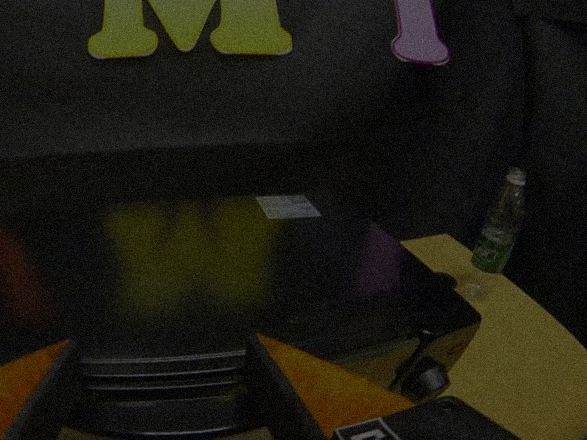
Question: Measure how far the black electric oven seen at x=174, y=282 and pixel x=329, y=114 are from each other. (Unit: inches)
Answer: 18.9

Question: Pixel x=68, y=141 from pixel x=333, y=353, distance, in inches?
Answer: 19.4

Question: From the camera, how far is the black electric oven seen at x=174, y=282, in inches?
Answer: 7.1

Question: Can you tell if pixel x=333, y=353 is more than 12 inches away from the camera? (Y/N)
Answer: N.

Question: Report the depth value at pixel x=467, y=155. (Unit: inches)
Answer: 28.5

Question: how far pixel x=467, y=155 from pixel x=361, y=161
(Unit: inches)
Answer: 11.1

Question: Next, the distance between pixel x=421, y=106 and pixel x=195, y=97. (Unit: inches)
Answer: 16.7

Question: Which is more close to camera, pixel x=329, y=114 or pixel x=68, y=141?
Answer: pixel x=68, y=141

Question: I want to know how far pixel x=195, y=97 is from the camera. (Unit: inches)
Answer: 19.5

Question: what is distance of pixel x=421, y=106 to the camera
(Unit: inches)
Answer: 25.4

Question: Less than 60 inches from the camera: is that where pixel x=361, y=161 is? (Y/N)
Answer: Y.

